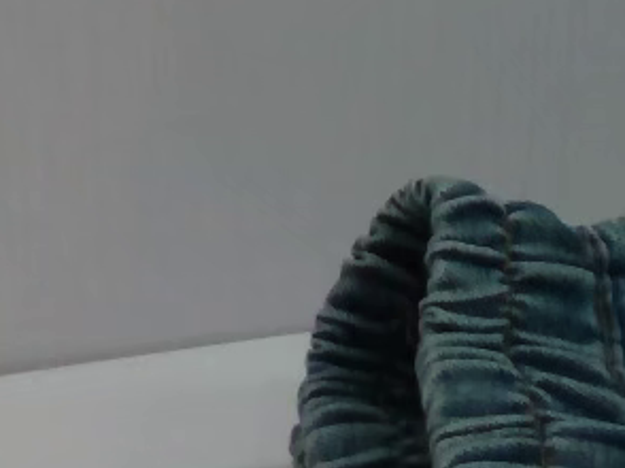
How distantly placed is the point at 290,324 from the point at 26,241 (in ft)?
0.27

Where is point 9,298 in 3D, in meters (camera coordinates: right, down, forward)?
(-0.086, 0.018, 0.369)

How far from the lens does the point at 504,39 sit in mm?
366

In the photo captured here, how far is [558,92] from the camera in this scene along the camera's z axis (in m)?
0.38

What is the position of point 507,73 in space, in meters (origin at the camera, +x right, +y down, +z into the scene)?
(0.056, -0.046, 0.371)

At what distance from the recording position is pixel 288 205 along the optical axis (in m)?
0.38

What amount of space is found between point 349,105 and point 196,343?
8.5 centimetres

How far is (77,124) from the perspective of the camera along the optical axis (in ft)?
1.15

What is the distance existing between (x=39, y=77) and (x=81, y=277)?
0.202ft

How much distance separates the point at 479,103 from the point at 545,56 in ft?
0.08

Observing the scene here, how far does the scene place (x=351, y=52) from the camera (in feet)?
1.17

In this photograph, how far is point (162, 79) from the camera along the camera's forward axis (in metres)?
0.35

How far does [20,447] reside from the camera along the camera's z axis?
0.33m

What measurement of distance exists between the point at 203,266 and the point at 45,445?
0.242 ft

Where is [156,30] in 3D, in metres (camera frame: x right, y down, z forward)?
(-0.042, -0.054, 0.342)

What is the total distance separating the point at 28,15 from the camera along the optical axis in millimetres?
333

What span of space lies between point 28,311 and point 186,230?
50mm

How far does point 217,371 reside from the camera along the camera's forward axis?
1.178 feet
